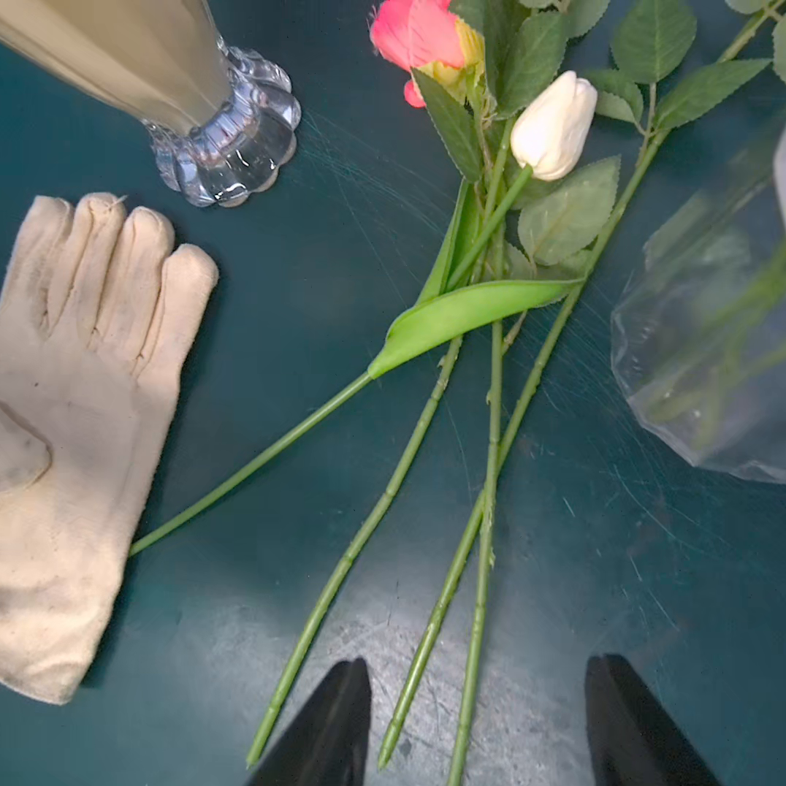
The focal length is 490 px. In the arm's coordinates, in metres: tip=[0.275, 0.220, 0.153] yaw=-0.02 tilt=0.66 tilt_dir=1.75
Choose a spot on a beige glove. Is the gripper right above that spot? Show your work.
Beige glove: pixel (54, 456)
Where the gripper would land: (515, 587)
Error right in the image: about -0.260 m
Error up in the image: about 0.060 m
Image right, in the arm's axes = (cos(yaw), sin(yaw)) = (cos(-0.02), sin(-0.02)) = (1.000, -0.020)
Image up, in the arm's axes = (-sin(yaw), cos(yaw)) = (0.020, 1.000)
Move = error right * image right + error up * image up = -0.260 * (1.000, -0.020) + 0.060 * (0.020, 1.000) = (-0.259, 0.065) m
New position = tip + move = (0.275, 0.220) + (-0.259, 0.065) = (0.016, 0.285) m
Length of the move = sqrt((-0.259)^2 + 0.065^2) = 0.267 m
Lined up (within 0.02 m)? 0.267 >= 0.02, so no
